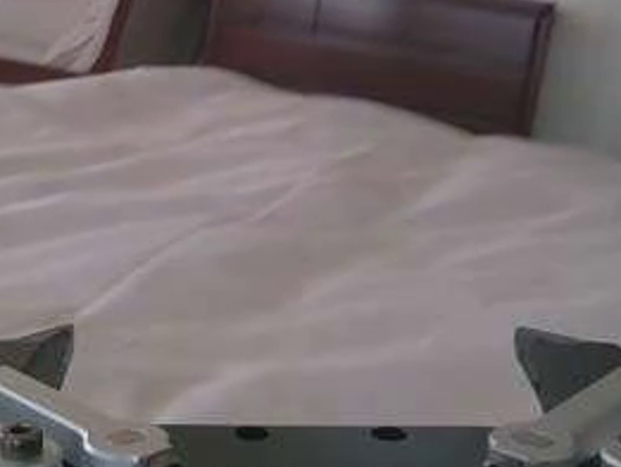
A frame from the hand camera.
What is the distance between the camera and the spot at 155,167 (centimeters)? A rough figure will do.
88 centimeters.
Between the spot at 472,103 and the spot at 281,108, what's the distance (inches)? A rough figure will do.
69 inches.
